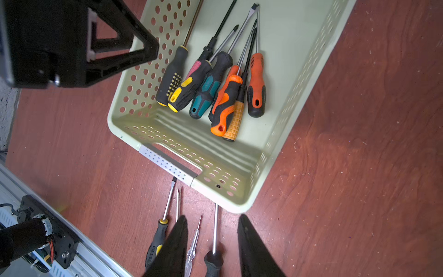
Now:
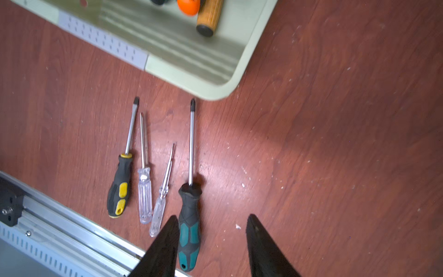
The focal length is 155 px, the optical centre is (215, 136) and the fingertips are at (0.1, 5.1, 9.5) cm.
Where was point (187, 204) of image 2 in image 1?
[210, 272]
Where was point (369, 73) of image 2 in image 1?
[359, 177]
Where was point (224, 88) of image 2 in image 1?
[243, 207]
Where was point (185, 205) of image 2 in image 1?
[209, 273]
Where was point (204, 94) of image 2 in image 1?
[229, 209]
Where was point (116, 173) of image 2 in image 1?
[155, 236]
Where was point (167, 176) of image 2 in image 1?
[194, 242]
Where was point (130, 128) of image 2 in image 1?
[168, 198]
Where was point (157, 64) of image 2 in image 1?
[198, 185]
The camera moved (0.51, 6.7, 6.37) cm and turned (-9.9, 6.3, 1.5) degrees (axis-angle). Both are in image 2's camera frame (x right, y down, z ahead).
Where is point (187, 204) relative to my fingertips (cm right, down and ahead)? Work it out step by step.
In image 1: (210, 272)
Lens distortion: small, but non-square pixels can throw off triangulation
Depth ≈ 19.0 cm
Right of the camera ≈ -3.5 cm
Down from the camera ≈ 7.7 cm
Offset = (right, down, depth) - fingertips = (-3.5, 7.7, 19.0) - (0.1, 5.1, 9.5) = (-3.6, 2.6, 9.5) cm
Between the fingers? no
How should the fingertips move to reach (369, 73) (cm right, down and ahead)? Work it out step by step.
In image 1: (359, 177)
Lens distortion: small, but non-square pixels can throw off triangulation
Depth ≈ 15.6 cm
Right of the camera ≈ 15.5 cm
Down from the camera ≈ -5.9 cm
Offset = (right, down, depth) - fingertips = (15.5, -5.9, 15.6) - (0.1, 5.1, 9.5) = (15.4, -11.0, 6.1) cm
Between the fingers? no
